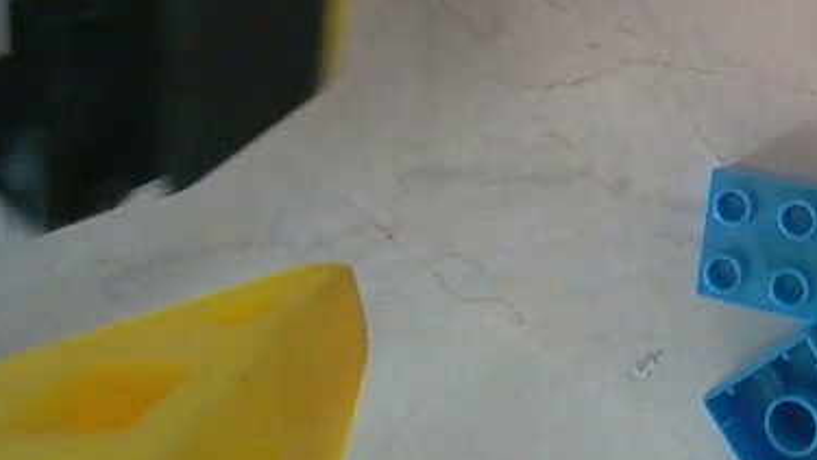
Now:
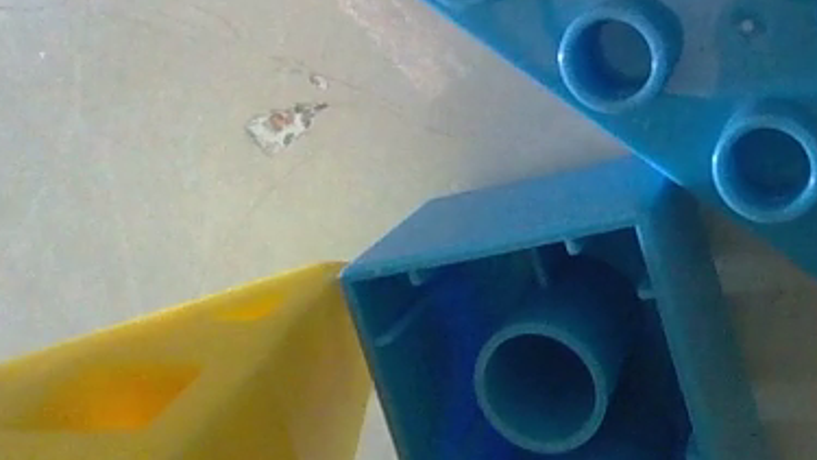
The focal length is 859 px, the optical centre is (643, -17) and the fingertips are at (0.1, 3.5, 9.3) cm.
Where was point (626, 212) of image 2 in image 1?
[801, 336]
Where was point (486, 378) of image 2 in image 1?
[770, 428]
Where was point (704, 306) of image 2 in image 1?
out of view
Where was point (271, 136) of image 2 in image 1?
[641, 373]
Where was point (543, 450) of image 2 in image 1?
[800, 447]
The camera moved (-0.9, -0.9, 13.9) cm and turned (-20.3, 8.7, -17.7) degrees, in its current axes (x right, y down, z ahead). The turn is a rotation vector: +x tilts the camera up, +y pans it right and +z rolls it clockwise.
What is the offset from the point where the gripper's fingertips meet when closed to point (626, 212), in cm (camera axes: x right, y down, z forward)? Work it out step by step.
Match in image 1: (801, 336)
Lens distortion: small
Without the rotation = (801, 336) rotated by (20.3, -8.7, 17.7) degrees = (603, 25)
Parallax in y = 25 − 212 = -187 px
Pixels from centre = 25 − (-17) = 42 px
Depth = (focal length × move down − pixels from centre × move ahead) ÷ parallax = (859 × (-0.9) − 42 × 13.9) ÷ (-187) = (-773.1 − 583.8) ÷ (-187) = -1356.9 ÷ (-187) = 7.3 cm
Right of the camera = (x − centre x) × depth ÷ focal length = (626 − 643) × 7.3 ÷ 859 = -0.1 cm
Down from the camera = (y − centre y) × depth ÷ focal length = (212 − (-17)) × 7.3 ÷ 859 = 1.9 cm
From the fingertips = (right, down, depth) − fingertips = (-0.1, 1.9, 7.3) − (0.1, 3.5, 9.3) = (-0.2, -1.6, -2.0) cm
Between the fingers? no
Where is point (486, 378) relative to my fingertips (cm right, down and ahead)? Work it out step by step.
Match in image 1: (770, 428)
Lens distortion: small
Without the rotation = (770, 428) rotated by (20.3, -8.7, 17.7) degrees = (551, 89)
Parallax in y = 89 − 378 = -289 px
Pixels from centre = 89 − (-17) = 106 px
Depth = (focal length × move down − pixels from centre × move ahead) ÷ parallax = (859 × (-0.9) − 106 × 13.9) ÷ (-289) = (-773.1 − 1473.4) ÷ (-289) = -2246.5 ÷ (-289) = 7.8 cm
Right of the camera = (x − centre x) × depth ÷ focal length = (486 − 643) × 7.8 ÷ 859 = -1.4 cm
Down from the camera = (y − centre y) × depth ÷ focal length = (378 − (-17)) × 7.8 ÷ 859 = 3.6 cm
From the fingertips = (right, down, depth) − fingertips = (-1.4, 3.6, 7.8) − (0.1, 3.5, 9.3) = (-1.5, 0.1, -1.5) cm
Between the fingers? yes
